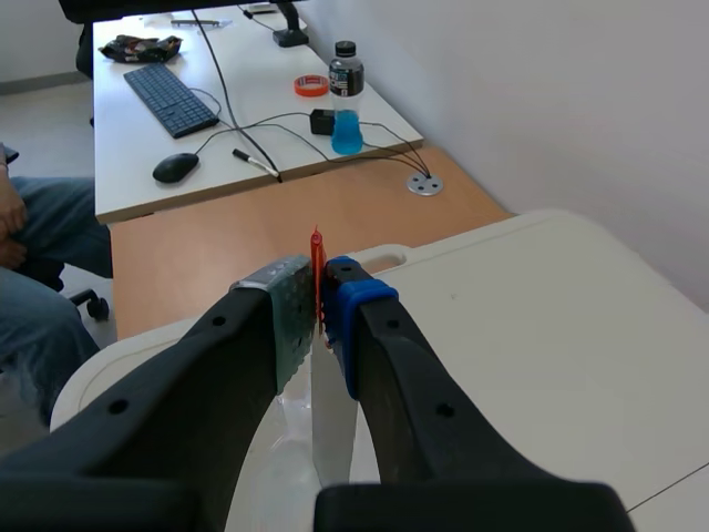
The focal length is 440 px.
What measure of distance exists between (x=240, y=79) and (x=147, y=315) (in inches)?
31.46

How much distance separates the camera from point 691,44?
0.458 m

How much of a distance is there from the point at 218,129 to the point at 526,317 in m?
0.870

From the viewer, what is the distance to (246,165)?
90.9cm

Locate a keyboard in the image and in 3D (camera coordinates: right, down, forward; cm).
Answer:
(170,98), at (-48.5, -42.0, 109.2)

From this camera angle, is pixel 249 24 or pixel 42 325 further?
pixel 249 24

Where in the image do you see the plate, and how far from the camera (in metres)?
(285,479), 0.292 metres

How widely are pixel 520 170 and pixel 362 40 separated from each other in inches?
25.82

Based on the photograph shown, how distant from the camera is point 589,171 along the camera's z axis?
2.062ft

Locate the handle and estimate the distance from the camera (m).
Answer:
(317, 270), 0.127 m

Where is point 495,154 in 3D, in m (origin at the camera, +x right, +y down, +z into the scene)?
(0.253, -0.204, 0.812)

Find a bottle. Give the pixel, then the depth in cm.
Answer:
[347, 100], 87.7 cm

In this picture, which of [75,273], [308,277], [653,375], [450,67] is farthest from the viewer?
[75,273]

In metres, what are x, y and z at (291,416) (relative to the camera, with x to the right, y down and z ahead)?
(-0.052, 0.114, 0.322)

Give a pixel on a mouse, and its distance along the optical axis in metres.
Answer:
[176,167], 0.870 metres

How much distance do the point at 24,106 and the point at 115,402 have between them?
3.553 meters

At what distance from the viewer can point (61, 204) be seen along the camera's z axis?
1.105 meters

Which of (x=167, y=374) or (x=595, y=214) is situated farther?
(x=595, y=214)

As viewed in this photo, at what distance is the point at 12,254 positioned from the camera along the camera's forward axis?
1.051m

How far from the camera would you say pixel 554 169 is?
69.2 cm

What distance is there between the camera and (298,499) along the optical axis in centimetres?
28.4

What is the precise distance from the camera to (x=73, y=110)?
2690 millimetres
